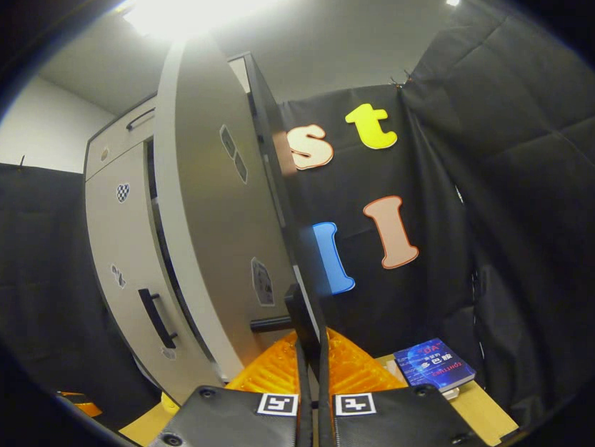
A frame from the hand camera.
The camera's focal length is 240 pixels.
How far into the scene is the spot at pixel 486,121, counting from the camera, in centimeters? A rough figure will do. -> Roughly 44 centimeters.
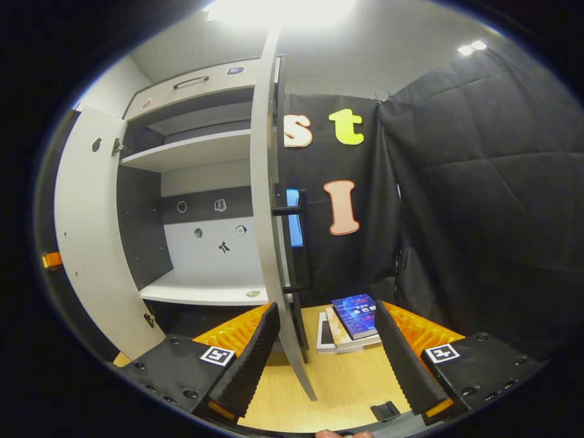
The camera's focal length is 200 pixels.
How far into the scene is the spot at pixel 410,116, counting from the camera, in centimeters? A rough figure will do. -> Roughly 70 centimeters.
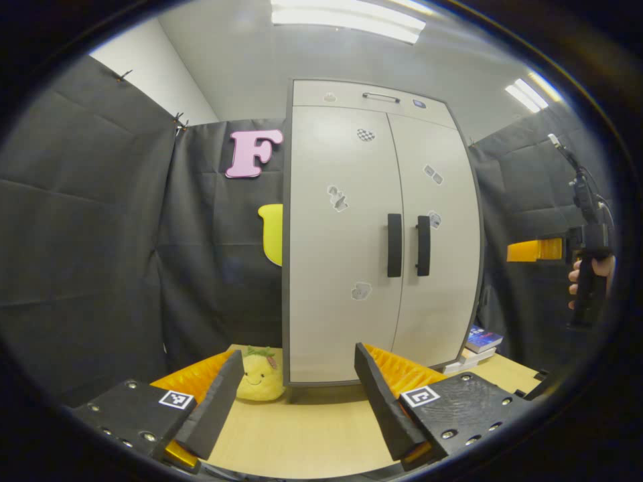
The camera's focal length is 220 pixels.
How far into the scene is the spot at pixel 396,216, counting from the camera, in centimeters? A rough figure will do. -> Roughly 45 centimeters.
